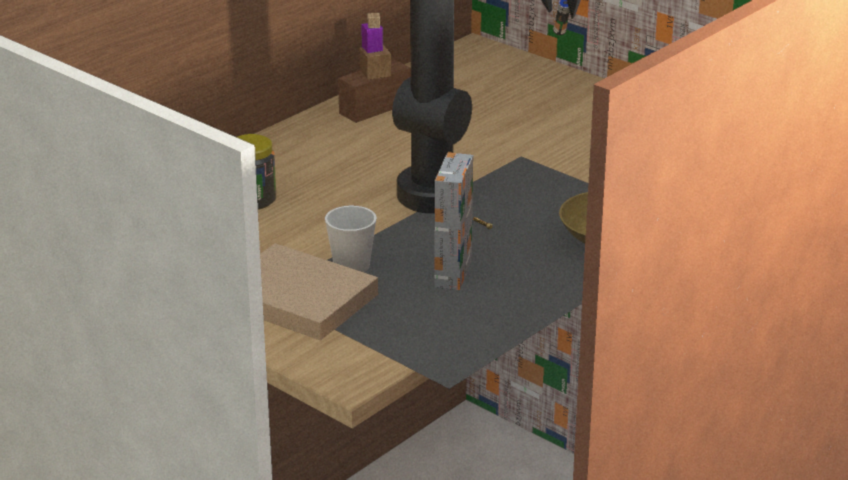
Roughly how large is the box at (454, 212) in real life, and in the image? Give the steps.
Real size ~ 19.2 cm
Opposite edges: (454, 153), (454, 289)
Apparent size = 289 - 153 = 136 px
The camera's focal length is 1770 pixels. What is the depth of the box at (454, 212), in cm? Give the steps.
Distance = focal length * real size / apparent size = 1770 * 19.2 / 136 = 249.9 cm
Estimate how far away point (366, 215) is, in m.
2.541
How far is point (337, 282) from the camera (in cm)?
245.9
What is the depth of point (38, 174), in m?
2.207
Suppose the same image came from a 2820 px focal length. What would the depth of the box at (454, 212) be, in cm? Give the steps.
Distance = focal length * real size / apparent size = 2820 * 19.2 / 136 = 398.1 cm
